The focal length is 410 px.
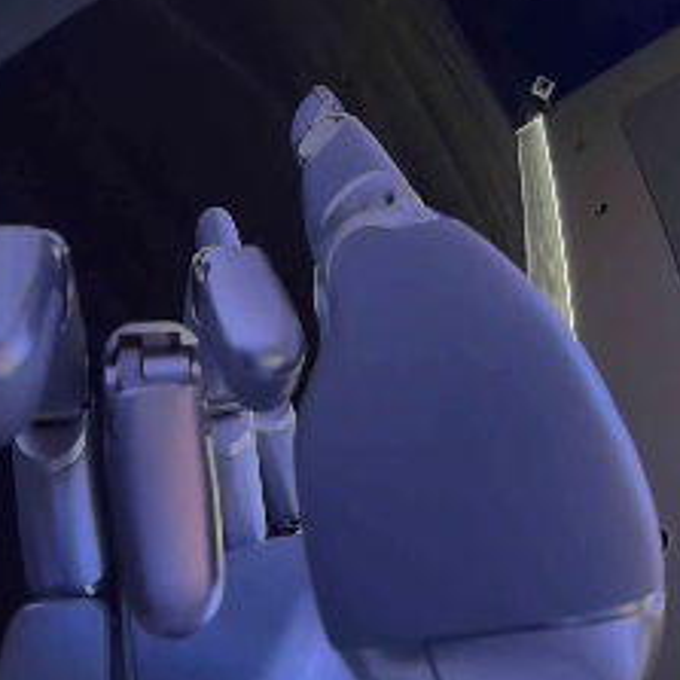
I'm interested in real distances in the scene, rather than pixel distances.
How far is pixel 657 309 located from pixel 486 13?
2145mm

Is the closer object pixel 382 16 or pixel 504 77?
pixel 382 16

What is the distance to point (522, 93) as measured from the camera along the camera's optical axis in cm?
281.7

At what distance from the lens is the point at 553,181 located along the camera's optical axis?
2.357 meters

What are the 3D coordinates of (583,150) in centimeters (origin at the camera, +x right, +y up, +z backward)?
(157.4, 93.9, -226.2)

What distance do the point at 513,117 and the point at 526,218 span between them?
1.027 meters

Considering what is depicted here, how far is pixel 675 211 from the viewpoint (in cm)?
156.1

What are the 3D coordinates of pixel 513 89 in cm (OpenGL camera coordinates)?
(138.0, 154.6, -282.7)

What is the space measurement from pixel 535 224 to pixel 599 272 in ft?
1.963

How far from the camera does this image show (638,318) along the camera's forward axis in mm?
1511

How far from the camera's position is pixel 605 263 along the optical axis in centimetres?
177.3

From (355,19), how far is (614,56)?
92.90 inches

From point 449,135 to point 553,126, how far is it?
156.5 centimetres

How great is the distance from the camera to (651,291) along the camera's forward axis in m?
1.517

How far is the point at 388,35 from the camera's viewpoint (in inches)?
57.84

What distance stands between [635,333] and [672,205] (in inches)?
24.45

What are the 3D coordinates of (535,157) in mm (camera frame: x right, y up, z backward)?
(1390, 1012, -2610)

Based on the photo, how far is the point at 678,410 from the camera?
121.9 cm

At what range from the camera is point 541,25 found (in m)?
2.450

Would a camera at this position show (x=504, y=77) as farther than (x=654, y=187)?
Yes
